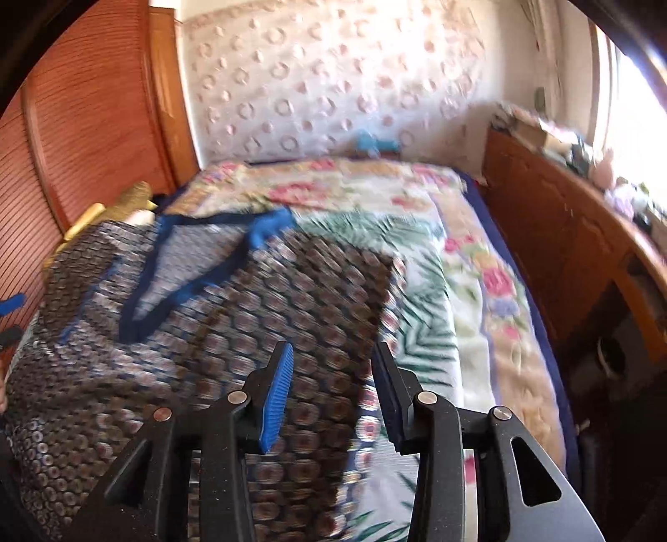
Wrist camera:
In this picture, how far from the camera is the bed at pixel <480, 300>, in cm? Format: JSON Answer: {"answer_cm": 59.3}
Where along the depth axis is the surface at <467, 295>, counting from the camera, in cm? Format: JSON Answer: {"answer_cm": 60.6}
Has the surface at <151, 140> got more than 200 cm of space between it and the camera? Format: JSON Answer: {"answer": false}
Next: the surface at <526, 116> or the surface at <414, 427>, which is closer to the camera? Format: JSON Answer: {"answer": "surface at <414, 427>"}
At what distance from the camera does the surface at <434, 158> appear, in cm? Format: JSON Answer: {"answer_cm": 172.9}
